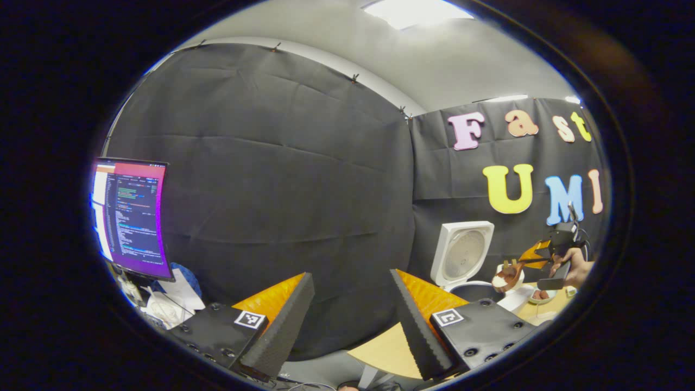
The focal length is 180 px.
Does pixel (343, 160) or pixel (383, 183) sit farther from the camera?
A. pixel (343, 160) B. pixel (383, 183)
B
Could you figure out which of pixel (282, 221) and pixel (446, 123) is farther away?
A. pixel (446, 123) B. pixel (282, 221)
A
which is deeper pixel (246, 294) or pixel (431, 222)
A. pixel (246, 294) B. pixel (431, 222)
B
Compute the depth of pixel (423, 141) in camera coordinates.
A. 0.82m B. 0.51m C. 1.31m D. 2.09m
C
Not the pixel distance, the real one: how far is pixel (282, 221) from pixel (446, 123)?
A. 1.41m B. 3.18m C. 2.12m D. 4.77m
A
